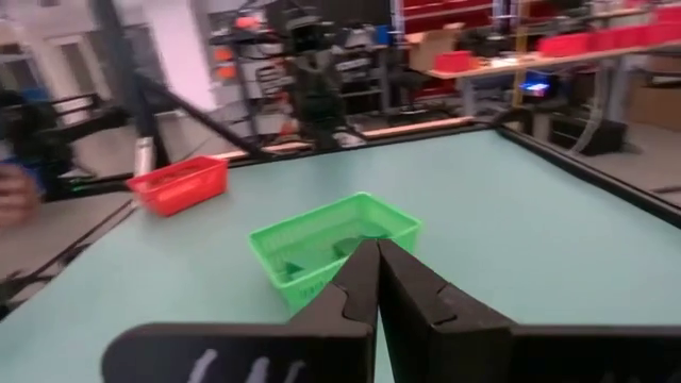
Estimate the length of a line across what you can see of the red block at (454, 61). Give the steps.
Physical span ≈ 24.1 cm
Edges: (434, 61), (470, 61)
Span in the image = 470 − 434 = 36 px
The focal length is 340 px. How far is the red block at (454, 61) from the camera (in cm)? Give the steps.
Distance = focal length × physical span ÷ span in the image = 340 × 24.1 ÷ 36 = 227.6 cm
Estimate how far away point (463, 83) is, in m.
2.51
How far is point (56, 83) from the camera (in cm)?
334.3
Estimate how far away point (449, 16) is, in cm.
352.0
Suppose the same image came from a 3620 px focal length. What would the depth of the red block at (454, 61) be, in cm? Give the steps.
Distance = focal length × physical span ÷ span in the image = 3620 × 24.1 ÷ 36 = 2423.4 cm
